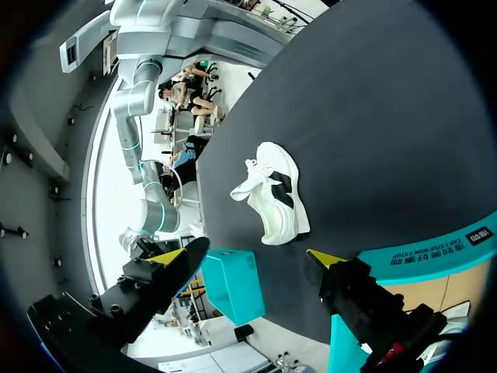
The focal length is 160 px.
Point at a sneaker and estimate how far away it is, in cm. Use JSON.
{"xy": [271, 201], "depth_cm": 37.6}
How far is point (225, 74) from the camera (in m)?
2.575
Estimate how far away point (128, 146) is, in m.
0.521
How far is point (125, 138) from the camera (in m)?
0.501
